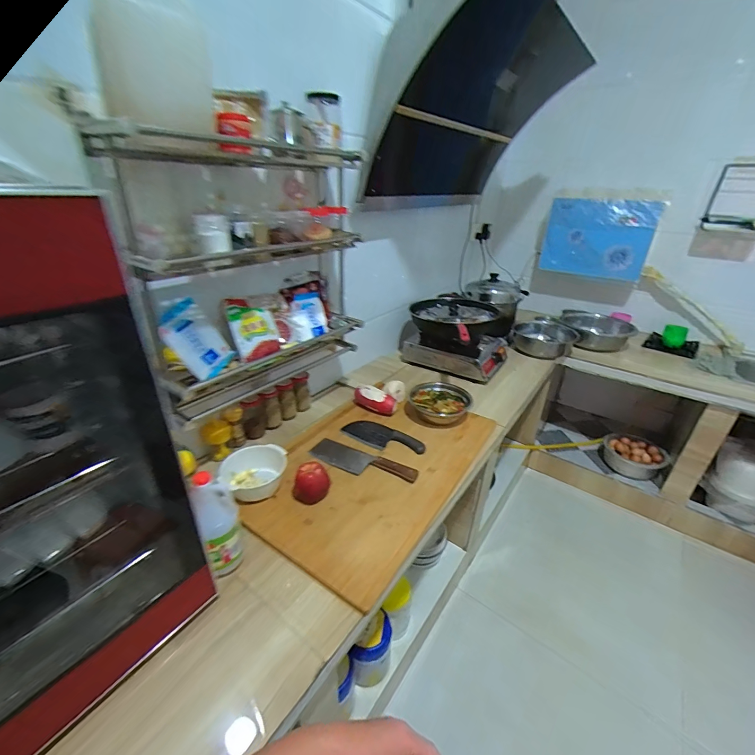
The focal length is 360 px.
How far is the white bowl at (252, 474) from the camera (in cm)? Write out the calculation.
Opposite edges: (216, 471), (284, 471)
Actual size across the line of sight ≈ 15.6 cm
Size in pixels = 284 - 216 = 68 px
Depth = focal length * actual size / size in pixels = 360 * 15.6 / 68 = 82.6 cm
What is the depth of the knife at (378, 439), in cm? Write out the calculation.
Opposite edges: (346, 424), (423, 454)
Actual size across the line of sight ≈ 23.1 cm
Size in pixels = sqrt((423 - 346)^2 + (454 - 424)^2) = 83 px
Depth = focal length * actual size / size in pixels = 360 * 23.1 / 83 = 100.2 cm
